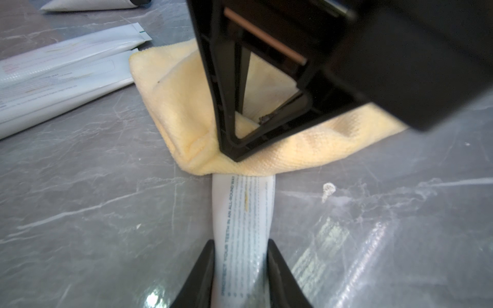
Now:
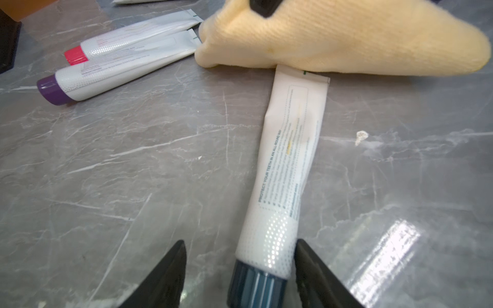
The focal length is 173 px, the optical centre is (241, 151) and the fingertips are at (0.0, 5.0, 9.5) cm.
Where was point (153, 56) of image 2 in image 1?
[82, 86]
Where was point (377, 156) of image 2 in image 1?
[345, 216]
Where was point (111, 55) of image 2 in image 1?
[23, 86]
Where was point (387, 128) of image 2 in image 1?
[355, 179]
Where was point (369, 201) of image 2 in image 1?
[339, 278]
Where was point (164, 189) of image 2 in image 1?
[89, 277]
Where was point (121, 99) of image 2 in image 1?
[40, 142]
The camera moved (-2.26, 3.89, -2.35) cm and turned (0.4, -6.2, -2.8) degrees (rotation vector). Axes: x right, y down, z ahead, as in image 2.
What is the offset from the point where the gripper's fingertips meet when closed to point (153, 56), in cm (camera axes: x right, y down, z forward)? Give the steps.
Same point in image 1: (82, 86)
Lens distortion: small
With the camera's turn undone = (82, 86) rotated by (-0.4, 6.2, 2.8) degrees = (117, 86)
Parallax in x = 117 - 153 = -36 px
Pixels from centre = 117 - 241 = -124 px
Depth = (focal length * move right - pixels from centre * move ahead) / parallax = (173 * (-2.26) - (-124) * (-2.35)) / (-36) = (-390.98 - 291.4) / (-36) = -682.38 / (-36) = 19.0 cm
Right of the camera ≈ -9.8 cm
Down from the camera ≈ -9.9 cm
From the fingertips = (right, down, depth) - fingertips = (-9.8, -9.9, 19.0) - (0.0, 5.0, 9.5) = (-9.8, -14.9, 9.5) cm
If I closed now, would that point be between the fingertips? no
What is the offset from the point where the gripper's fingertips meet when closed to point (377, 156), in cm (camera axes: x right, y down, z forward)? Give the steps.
Same point in image 1: (345, 216)
Lens distortion: small
With the camera's turn undone = (345, 216) rotated by (-0.4, 6.2, 2.8) degrees = (369, 228)
Parallax in y = 228 - 156 = 72 px
Pixels from centre = 228 - 151 = 77 px
Depth = (focal length * move down - pixels from centre * move ahead) / parallax = (173 * 3.89 - 77 * (-2.35)) / 72 = (672.97 - (-180.95)) / 72 = 853.92 / 72 = 11.9 cm
Right of the camera = (x - centre x) * depth / focal length = (377 - 241) * 11.9 / 173 = 9.4 cm
Down from the camera = (y - centre y) * depth / focal length = (156 - 151) * 11.9 / 173 = 0.3 cm
From the fingertips = (right, down, depth) - fingertips = (9.4, 0.3, 11.9) - (0.0, 5.0, 9.5) = (9.4, -4.7, 2.4) cm
If I closed now, would that point be between the fingertips? no
